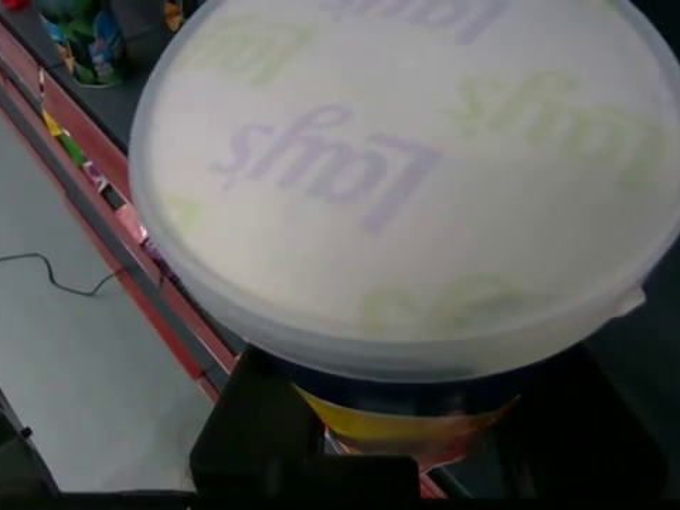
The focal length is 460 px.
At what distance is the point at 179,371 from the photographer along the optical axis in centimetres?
124.8

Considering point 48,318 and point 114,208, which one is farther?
point 48,318

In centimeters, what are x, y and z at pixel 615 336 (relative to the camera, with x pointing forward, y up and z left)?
(31.2, -5.6, -19.0)

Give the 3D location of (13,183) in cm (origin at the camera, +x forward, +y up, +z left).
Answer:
(167.0, 25.0, 113.6)

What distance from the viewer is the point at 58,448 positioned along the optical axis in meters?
1.185

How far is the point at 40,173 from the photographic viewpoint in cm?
168.6

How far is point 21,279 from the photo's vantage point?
1462 millimetres

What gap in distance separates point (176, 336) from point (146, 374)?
0.147 m

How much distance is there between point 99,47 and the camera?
48.3 centimetres

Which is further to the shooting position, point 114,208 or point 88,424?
point 88,424

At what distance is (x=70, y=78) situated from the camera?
0.528 meters

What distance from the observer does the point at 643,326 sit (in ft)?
1.034

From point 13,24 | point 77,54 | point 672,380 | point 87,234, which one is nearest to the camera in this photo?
point 672,380

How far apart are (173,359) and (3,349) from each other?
50.3 cm

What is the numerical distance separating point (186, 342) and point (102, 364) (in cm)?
27.5

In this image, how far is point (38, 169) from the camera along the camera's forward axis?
5.563 ft

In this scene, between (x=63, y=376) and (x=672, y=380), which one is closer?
(x=672, y=380)

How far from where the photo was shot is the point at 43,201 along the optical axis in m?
1.619

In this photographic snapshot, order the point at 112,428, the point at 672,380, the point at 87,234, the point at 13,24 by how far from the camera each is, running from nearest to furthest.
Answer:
the point at 672,380 → the point at 13,24 → the point at 112,428 → the point at 87,234

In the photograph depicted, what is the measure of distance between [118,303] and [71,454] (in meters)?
0.408

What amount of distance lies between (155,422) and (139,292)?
347 mm

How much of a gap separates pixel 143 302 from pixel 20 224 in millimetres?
629

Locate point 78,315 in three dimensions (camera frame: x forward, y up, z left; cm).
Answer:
(138.2, -17.5, 75.6)
